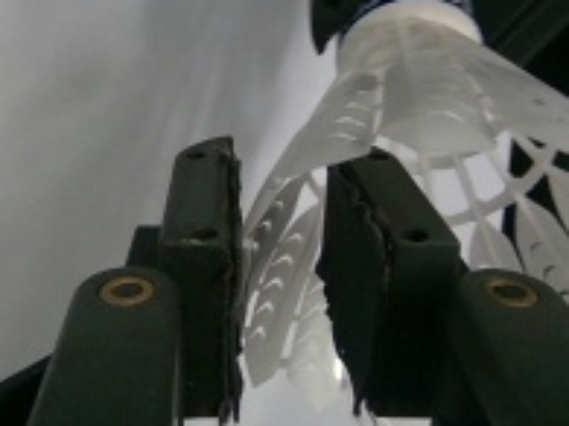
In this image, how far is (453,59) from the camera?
0.09 m

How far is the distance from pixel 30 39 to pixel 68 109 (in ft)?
0.07

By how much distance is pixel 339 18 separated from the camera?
11.7 centimetres

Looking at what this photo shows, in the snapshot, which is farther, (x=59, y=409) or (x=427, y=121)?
(x=427, y=121)

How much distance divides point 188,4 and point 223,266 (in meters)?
0.13

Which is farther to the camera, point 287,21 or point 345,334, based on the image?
point 287,21

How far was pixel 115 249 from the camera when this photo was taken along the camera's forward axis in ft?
0.55

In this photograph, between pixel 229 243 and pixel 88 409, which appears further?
pixel 229 243

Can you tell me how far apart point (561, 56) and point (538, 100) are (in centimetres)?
21.0

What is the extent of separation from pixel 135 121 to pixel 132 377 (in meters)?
0.12

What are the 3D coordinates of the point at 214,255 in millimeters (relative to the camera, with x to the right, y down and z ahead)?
(-8, 5, 75)

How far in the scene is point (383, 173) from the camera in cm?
8.7

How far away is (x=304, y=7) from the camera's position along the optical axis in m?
0.20

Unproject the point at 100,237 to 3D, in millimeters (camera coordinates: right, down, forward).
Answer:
(-49, 7, 165)

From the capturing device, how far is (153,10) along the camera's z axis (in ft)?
0.59

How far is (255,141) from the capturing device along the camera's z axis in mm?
188

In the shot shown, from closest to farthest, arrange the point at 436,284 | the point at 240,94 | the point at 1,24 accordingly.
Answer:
the point at 436,284, the point at 1,24, the point at 240,94

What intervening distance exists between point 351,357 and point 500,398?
2.5 cm

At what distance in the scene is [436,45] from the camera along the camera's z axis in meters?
0.09

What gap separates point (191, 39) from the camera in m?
0.18

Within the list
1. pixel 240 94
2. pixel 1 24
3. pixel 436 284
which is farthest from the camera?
pixel 240 94

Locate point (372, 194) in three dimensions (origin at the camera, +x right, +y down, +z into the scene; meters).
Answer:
(0.011, -0.003, 0.083)

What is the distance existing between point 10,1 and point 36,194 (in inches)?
2.14
